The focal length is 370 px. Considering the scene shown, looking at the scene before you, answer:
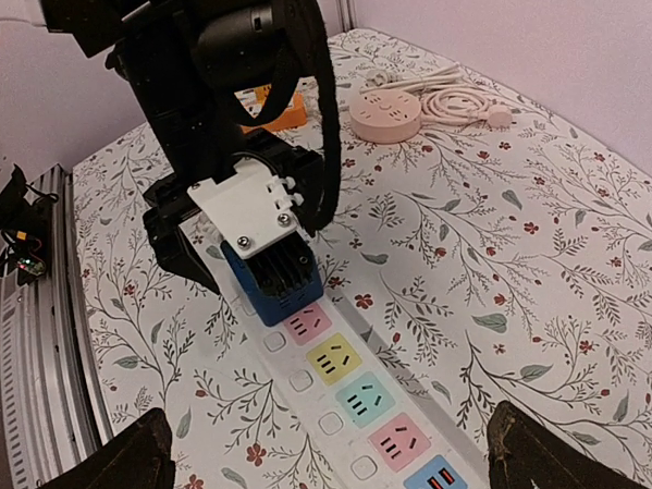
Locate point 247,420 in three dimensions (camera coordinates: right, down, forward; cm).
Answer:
(-6.7, 15.1, 28.9)

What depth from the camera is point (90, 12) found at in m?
0.137

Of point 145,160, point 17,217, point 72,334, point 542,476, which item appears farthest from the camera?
point 145,160

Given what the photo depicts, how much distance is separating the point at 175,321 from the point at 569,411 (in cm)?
38.4

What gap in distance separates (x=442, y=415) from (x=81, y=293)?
437mm

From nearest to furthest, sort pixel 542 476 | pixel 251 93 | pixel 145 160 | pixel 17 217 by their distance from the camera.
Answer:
1. pixel 542 476
2. pixel 17 217
3. pixel 145 160
4. pixel 251 93

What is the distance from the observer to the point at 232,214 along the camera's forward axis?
0.682 ft

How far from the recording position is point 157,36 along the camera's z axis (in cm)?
16.8

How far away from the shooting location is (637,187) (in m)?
0.367

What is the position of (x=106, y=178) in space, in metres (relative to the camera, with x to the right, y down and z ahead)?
(-0.375, -0.112, 0.551)

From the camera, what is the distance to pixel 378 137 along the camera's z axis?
472mm

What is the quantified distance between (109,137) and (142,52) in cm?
61.8

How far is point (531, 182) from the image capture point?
0.400 m

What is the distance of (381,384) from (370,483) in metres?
0.075

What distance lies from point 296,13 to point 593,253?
1.204ft

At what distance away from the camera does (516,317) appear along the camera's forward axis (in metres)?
0.306

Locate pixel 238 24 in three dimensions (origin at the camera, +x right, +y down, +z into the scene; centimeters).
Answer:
(-4.2, -10.6, 15.5)

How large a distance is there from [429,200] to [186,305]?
11.39 inches

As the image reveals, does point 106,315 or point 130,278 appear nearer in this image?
point 106,315

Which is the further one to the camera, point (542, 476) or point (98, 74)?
point (98, 74)

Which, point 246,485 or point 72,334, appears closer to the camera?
point 246,485

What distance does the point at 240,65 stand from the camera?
0.169 meters

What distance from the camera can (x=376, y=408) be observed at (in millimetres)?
253
